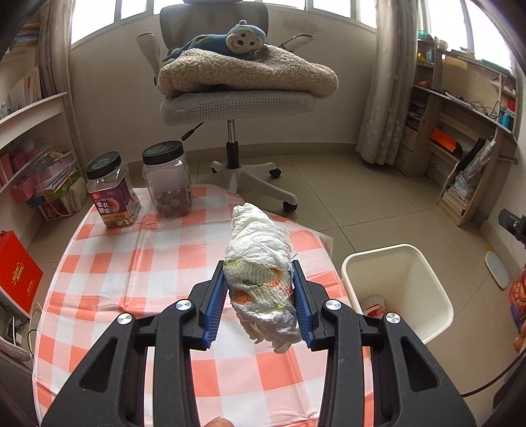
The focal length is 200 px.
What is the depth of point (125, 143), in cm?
105.6
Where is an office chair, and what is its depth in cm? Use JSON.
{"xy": [237, 95], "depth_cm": 44.8}
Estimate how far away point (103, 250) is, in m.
0.361
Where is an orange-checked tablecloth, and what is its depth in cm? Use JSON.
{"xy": [131, 263], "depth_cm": 34.1}
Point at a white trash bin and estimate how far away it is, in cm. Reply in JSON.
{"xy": [398, 289], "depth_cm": 41.4}
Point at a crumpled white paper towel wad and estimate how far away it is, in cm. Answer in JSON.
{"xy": [260, 263], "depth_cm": 9.8}
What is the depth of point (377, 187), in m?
1.087
